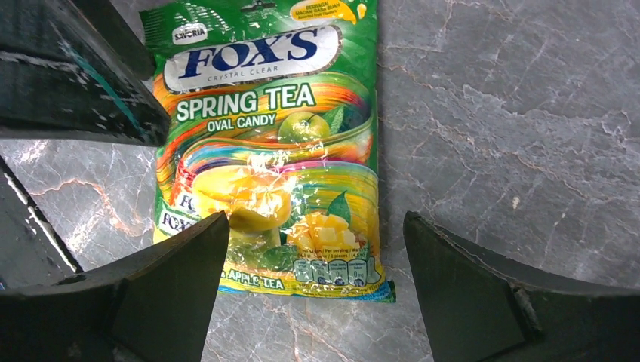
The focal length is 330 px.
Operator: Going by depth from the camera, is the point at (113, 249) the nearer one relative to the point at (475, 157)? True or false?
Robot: False
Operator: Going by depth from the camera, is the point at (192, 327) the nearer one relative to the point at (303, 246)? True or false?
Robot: True
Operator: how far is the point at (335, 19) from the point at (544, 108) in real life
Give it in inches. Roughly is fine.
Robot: 4 in
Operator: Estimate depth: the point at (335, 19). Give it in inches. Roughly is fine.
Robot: 6 in
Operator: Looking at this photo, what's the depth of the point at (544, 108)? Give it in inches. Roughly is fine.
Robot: 6 in
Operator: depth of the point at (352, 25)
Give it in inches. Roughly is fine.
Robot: 6 in
